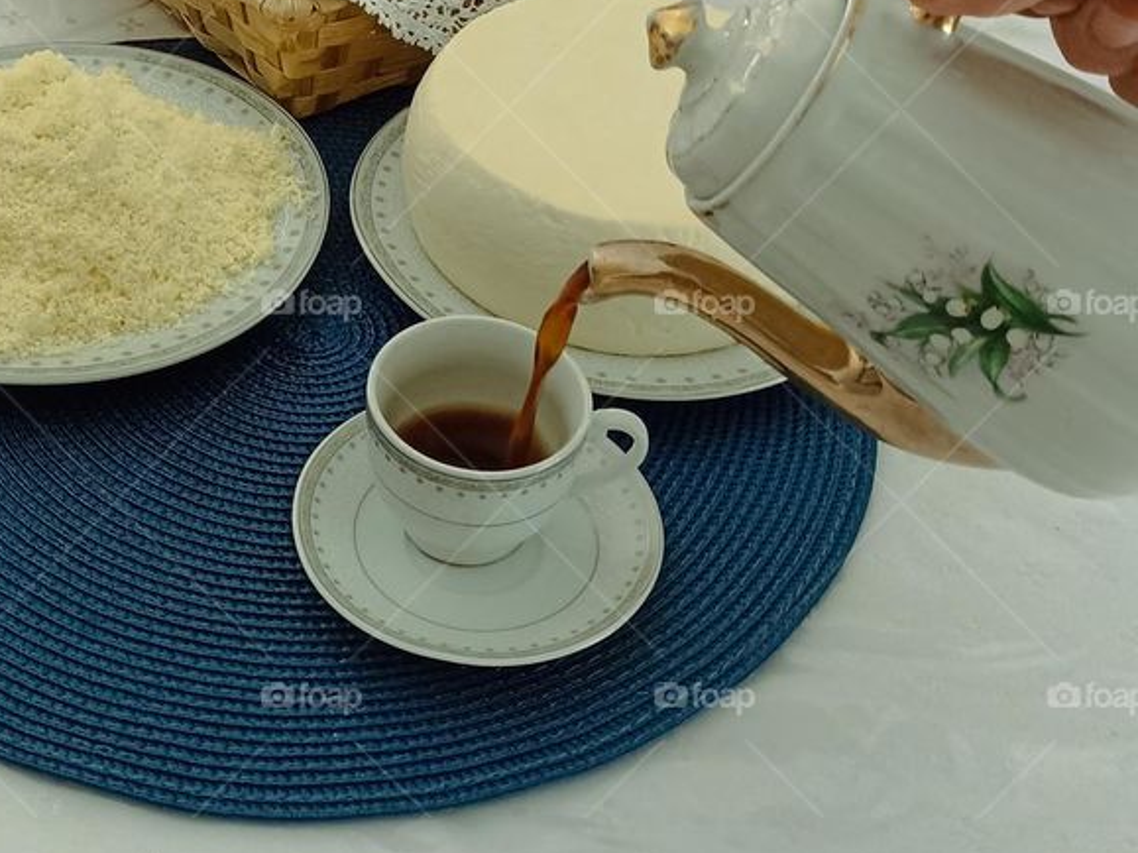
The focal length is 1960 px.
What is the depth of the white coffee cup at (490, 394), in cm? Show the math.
Edges: (427, 556), (634, 414)
Real size ≈ 8.0 cm
Size in pixels = √((634 - 427)² + (556 - 414)²) = 251 px
Depth = focal length × real size / size in pixels = 1960 × 8.0 / 251 = 62.5 cm
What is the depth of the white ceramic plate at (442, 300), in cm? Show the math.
Edges: (382, 128), (759, 392)
Real size ≈ 17.5 cm
Size in pixels = √((759 - 382)² + (392 - 128)²) = 460 px
Depth = focal length × real size / size in pixels = 1960 × 17.5 / 460 = 74.6 cm
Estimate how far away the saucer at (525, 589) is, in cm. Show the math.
Edges: (292, 529), (661, 568)
Real size ≈ 11.9 cm
Size in pixels = √((661 - 292)² + (568 - 529)²) = 371 px
Depth = focal length × real size / size in pixels = 1960 × 11.9 / 371 = 62.9 cm
